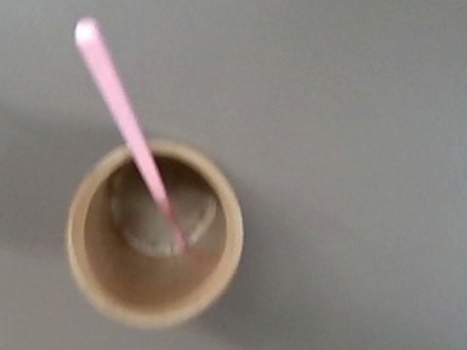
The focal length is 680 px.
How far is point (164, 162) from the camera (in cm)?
36.5
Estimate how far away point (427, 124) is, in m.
0.409
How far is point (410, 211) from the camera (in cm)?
41.7
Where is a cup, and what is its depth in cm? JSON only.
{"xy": [133, 272], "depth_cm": 38.0}
